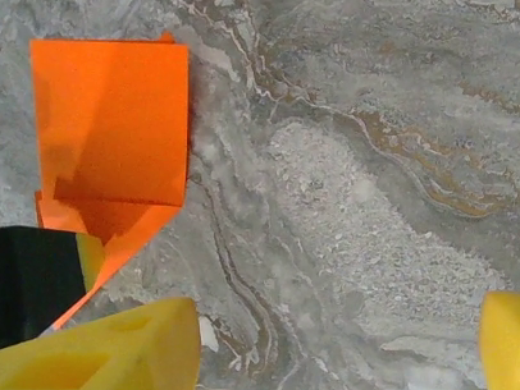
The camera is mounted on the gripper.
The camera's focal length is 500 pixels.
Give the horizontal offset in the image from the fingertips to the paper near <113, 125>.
left: 142 millimetres
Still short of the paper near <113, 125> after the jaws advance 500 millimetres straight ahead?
no
